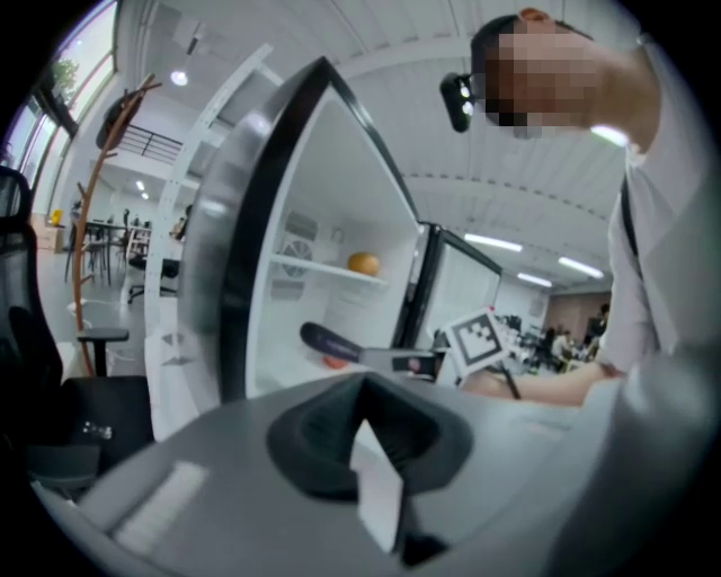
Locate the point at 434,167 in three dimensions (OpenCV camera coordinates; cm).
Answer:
(103.6, -172.3, 201.8)

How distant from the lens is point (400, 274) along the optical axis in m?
0.425

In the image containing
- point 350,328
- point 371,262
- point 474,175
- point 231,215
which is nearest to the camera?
point 231,215

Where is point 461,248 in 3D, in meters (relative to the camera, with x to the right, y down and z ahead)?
(0.286, -0.113, 0.440)

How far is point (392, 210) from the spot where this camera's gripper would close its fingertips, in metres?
0.308

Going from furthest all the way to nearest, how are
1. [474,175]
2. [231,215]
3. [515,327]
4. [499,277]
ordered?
[515,327], [474,175], [499,277], [231,215]

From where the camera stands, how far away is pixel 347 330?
48.3 centimetres

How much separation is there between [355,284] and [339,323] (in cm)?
12.7

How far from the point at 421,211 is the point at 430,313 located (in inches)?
143.68

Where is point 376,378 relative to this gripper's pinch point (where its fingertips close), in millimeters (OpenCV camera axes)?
(1, 3, -11)

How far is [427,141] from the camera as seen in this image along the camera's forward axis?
1.589 meters

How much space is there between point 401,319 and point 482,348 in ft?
0.883

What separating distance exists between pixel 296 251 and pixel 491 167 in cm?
261.4

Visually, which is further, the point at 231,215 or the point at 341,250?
the point at 341,250

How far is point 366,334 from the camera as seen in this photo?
458 millimetres

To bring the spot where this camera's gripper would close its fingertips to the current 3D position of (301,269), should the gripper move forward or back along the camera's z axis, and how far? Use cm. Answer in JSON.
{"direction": "forward", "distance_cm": 26.6}

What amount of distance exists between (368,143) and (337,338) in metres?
0.273

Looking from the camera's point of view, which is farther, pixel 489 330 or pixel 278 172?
pixel 489 330

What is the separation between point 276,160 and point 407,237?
375mm

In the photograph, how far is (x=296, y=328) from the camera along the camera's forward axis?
1.376ft

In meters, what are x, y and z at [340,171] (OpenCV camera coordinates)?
(-0.031, -0.171, 0.220)

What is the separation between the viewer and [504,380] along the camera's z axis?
164mm

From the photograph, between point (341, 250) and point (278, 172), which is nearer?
point (278, 172)

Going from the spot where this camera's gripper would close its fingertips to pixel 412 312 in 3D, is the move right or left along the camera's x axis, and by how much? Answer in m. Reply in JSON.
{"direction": "right", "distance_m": 0.121}

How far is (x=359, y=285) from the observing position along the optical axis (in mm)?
475

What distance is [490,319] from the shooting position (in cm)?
17.3

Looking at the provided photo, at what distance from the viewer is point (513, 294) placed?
4477mm
